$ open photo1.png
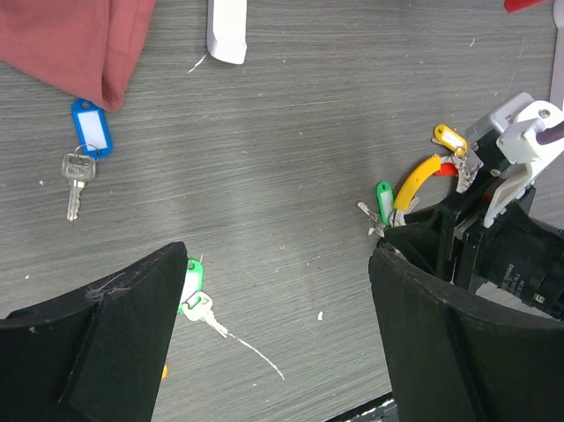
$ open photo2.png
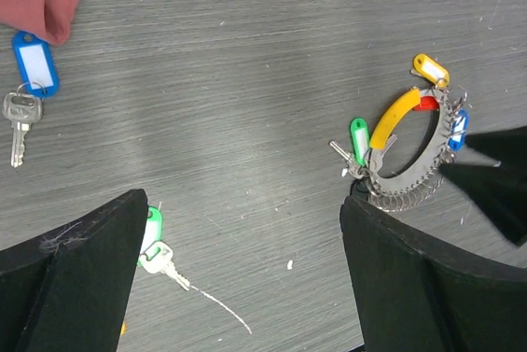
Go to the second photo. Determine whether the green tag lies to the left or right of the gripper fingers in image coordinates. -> Right
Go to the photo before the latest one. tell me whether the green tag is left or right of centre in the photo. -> Left
